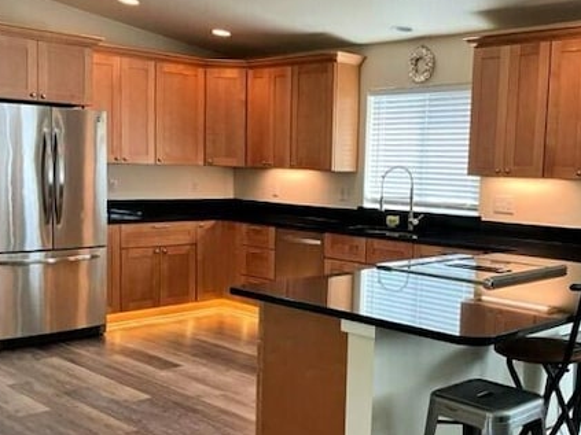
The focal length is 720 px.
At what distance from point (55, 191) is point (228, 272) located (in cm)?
197

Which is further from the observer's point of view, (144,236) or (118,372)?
(144,236)

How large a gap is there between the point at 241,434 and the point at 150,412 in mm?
614

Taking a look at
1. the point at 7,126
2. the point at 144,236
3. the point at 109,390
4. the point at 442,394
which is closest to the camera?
the point at 442,394

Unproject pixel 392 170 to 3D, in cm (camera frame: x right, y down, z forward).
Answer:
(87, -40, 618)

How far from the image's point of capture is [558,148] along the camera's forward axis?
15.1ft

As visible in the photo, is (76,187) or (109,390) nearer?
(109,390)

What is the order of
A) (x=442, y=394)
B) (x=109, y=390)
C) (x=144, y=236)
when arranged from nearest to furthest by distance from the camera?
(x=442, y=394), (x=109, y=390), (x=144, y=236)

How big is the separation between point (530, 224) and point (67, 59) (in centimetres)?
366

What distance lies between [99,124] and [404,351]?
12.4 ft

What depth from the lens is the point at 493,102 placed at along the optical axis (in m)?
4.92

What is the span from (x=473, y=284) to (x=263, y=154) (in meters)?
4.00

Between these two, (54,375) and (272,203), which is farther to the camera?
(272,203)

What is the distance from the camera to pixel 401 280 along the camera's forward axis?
10.3 feet

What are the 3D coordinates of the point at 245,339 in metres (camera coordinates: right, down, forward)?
(-0.36, 0.97, 5.73)

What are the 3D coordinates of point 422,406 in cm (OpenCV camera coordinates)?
(49, 70, 263)

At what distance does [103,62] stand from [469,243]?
3413mm

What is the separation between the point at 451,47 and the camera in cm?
562

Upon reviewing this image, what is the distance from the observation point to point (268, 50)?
7.00 meters

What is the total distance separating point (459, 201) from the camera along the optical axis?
5.69m

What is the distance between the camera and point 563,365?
2471mm

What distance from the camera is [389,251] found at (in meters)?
5.37

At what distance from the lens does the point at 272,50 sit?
6.98 meters
